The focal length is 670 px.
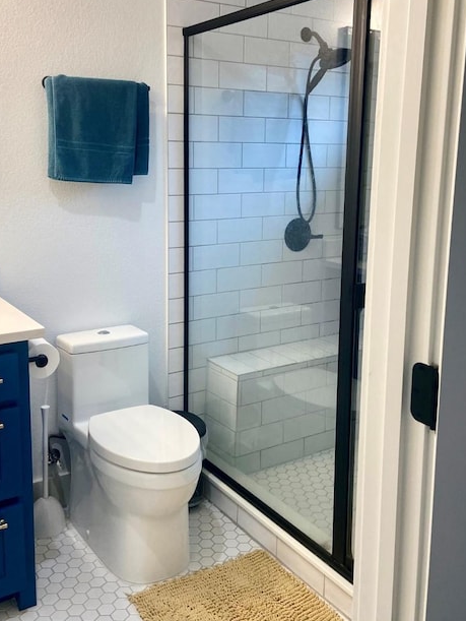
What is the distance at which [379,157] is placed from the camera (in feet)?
3.40

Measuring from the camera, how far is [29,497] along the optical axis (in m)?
2.02

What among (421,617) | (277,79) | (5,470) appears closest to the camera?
(421,617)

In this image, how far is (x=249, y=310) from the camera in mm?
2613

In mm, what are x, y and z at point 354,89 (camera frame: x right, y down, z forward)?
(346, -626, 1872)

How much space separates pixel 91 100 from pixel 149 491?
1.36 m

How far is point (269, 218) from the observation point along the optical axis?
2466 millimetres

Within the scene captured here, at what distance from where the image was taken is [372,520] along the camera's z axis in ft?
3.72

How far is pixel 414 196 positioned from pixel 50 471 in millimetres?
2045

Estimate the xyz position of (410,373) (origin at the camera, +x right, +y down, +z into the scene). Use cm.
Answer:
(28, 10, 105)

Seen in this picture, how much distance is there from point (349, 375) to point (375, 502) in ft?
3.12

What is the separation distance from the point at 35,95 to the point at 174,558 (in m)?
1.67

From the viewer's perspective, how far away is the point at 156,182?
2.63 meters

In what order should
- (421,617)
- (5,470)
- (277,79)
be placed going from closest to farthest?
(421,617)
(5,470)
(277,79)

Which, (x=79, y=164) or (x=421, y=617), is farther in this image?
(x=79, y=164)

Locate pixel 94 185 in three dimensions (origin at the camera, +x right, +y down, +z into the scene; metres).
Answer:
(-0.52, -0.47, 2.49)

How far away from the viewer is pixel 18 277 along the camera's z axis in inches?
94.9

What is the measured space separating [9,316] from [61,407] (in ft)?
1.91

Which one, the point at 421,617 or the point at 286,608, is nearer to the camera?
the point at 421,617

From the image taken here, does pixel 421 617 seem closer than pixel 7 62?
Yes

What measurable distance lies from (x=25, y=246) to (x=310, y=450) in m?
1.26

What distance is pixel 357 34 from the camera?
6.03 ft

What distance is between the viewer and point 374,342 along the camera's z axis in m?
1.10
